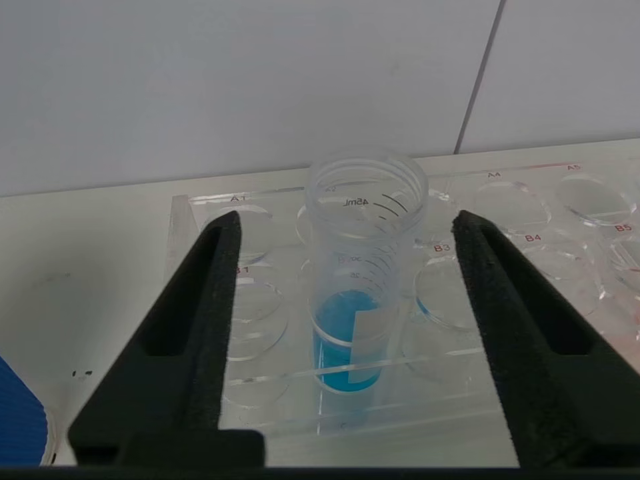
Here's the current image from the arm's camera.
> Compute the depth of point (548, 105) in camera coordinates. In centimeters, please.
The camera is 30 centimeters from point (548, 105).
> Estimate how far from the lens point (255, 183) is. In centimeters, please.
Maybe 30 centimeters.
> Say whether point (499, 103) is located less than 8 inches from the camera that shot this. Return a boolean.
false
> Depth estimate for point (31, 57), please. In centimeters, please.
Roughly 22 centimeters.
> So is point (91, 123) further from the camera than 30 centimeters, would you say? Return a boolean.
false
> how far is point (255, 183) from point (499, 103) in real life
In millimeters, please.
About 173 millimeters.
